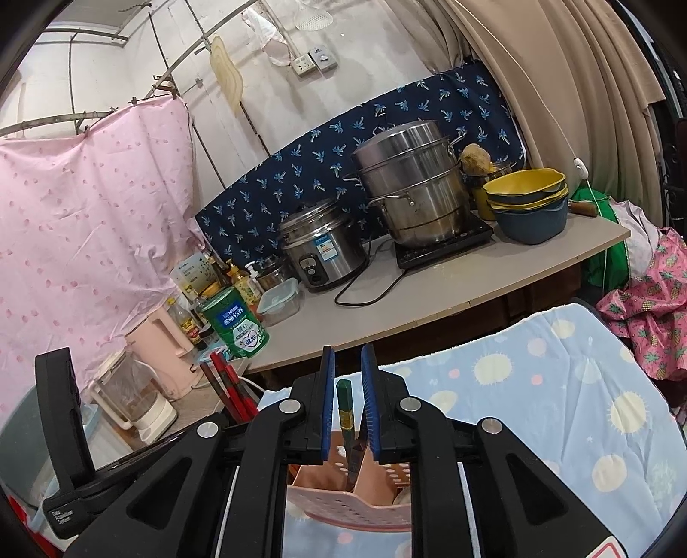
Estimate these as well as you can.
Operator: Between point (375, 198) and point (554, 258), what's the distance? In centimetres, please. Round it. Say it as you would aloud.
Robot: forty-eight centimetres
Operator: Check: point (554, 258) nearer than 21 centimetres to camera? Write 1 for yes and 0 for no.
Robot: 0
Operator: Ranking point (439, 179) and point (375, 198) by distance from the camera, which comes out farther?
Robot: point (375, 198)
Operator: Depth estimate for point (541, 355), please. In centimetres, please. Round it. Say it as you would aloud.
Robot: thirty-one centimetres
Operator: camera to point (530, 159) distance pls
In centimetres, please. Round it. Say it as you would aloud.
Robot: seventy centimetres
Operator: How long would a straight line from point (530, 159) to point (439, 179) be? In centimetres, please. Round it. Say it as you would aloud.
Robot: forty-nine centimetres
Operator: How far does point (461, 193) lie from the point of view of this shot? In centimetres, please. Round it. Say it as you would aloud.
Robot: sixty-three centimetres
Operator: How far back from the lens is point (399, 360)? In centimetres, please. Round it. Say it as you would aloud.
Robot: sixty-four centimetres
